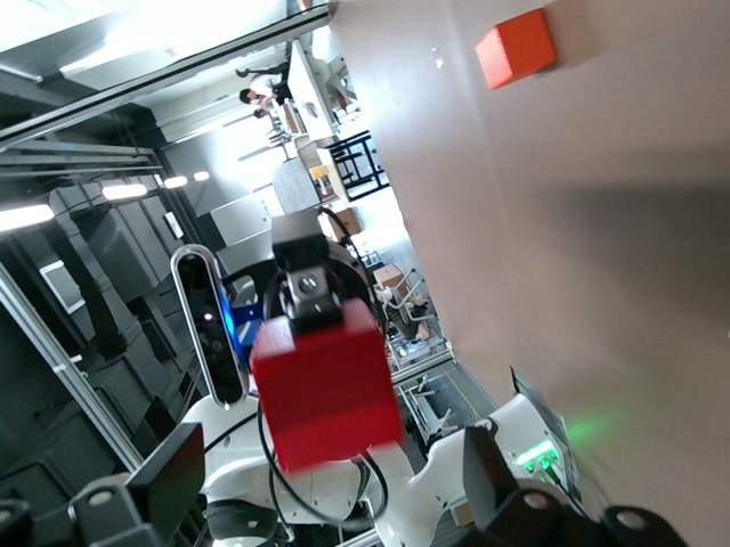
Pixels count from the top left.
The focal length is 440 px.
Input: What is the depth value of the block at x=325, y=389? In cm, please. Round it.
Output: 13cm
Input: Depth to the surface at x=318, y=254, please. In cm, please. Round it.
Output: 17cm
Input: What's the difference between how far the surface at x=708, y=367 is and how far the surface at x=289, y=378 is from the camera? In cm, please. Round it.
Output: 26cm
Input: I want to know how far the block at x=325, y=389 is from the surface at x=541, y=276. In cm, please. Round it.
Output: 57cm
Input: Give me the depth of the surface at x=671, y=476. In cm, please. Round it.
Output: 51cm
Input: depth from camera for the surface at x=613, y=482
In cm, please. Round it.
Output: 68cm
Input: farther from camera: the surface at x=541, y=276 than the surface at x=521, y=312?
Output: nope
